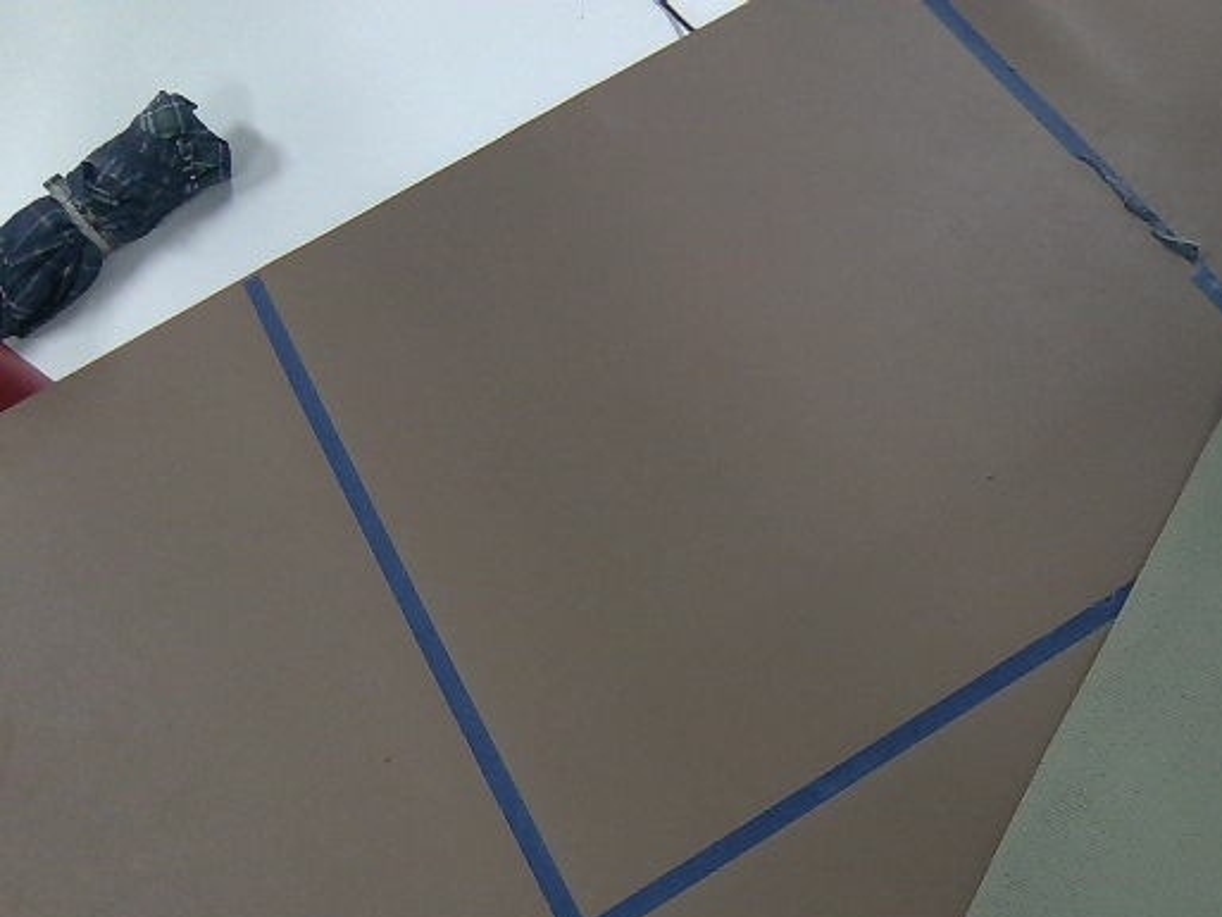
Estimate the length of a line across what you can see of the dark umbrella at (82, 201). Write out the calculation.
True size ≈ 5.5 cm
Opposite edges: (63, 177), (117, 244)
Size in the image = sqrt((117 - 63)^2 + (244 - 177)^2) = 86 px
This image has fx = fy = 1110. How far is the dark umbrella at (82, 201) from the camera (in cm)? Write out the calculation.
Distance = focal length * true size / size in the image = 1110 * 5.5 / 86 = 71.0 cm
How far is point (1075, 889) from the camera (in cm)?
43.9
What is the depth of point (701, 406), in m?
0.538
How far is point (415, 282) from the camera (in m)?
0.585
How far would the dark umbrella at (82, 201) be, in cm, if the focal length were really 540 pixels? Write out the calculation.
Distance = focal length * true size / size in the image = 540 * 5.5 / 86 = 34.5 cm
